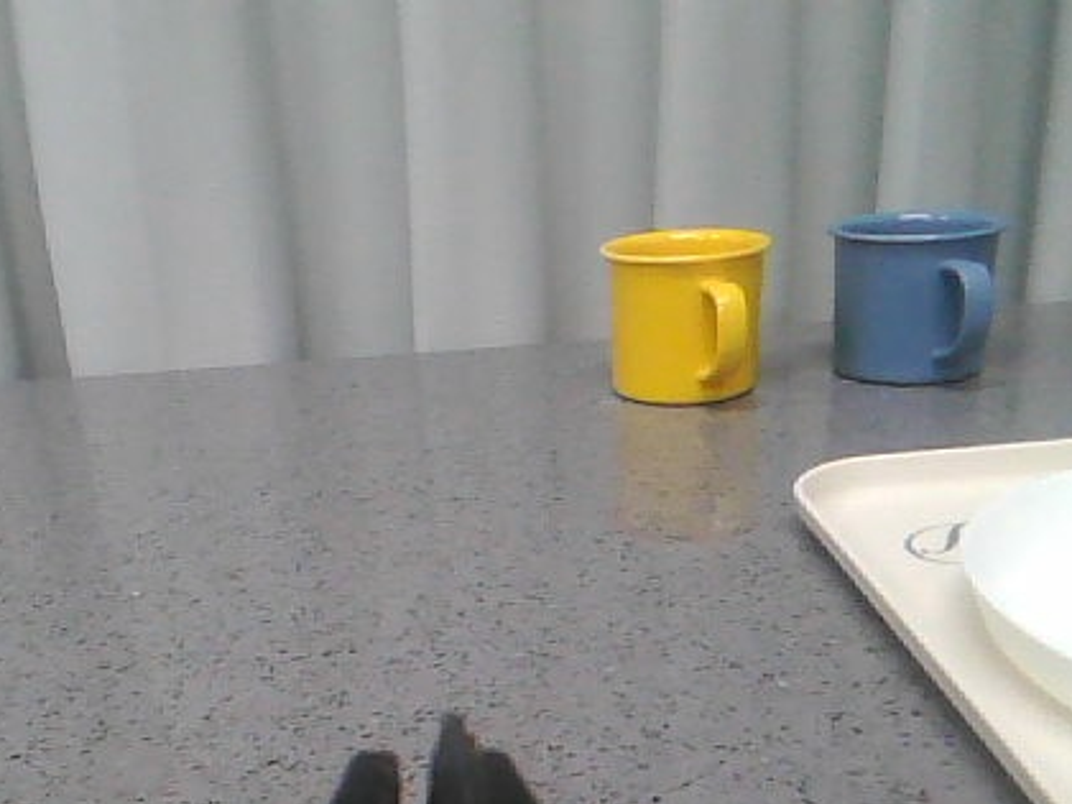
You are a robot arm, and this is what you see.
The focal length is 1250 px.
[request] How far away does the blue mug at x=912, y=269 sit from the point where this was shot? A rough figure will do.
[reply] The camera depth at the blue mug at x=912, y=269 is 54 centimeters.
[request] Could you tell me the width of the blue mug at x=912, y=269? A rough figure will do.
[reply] The breadth of the blue mug at x=912, y=269 is about 7 centimeters.
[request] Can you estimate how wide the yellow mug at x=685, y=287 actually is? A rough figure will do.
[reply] The real width of the yellow mug at x=685, y=287 is roughly 6 centimeters.
